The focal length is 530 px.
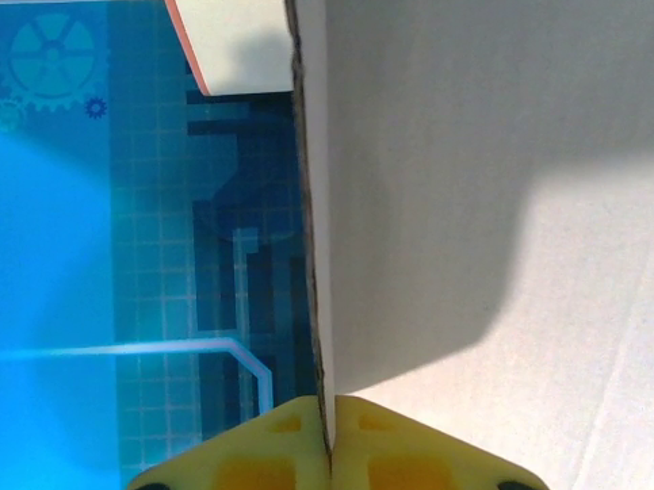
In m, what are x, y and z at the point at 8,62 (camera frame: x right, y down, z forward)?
(-0.434, -0.248, 0.706)

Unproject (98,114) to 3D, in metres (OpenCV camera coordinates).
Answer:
(-0.310, -0.177, 0.708)

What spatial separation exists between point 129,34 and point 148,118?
12.0 centimetres

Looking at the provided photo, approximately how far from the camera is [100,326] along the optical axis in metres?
0.701

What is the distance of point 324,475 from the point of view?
0.068 metres

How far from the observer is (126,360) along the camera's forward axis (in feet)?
2.298

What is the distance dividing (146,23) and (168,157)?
18.9cm

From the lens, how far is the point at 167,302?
27.73 inches

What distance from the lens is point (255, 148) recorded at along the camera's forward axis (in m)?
0.713

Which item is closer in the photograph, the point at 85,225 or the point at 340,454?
the point at 340,454

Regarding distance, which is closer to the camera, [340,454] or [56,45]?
[340,454]

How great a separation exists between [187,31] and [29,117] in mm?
542

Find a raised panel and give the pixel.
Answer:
(539, 103)

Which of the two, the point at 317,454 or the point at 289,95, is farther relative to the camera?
the point at 289,95

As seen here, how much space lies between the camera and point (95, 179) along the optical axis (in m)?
0.706

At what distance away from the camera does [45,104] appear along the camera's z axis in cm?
70.6

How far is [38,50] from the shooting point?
0.708m

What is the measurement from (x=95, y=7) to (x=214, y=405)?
56.4 cm
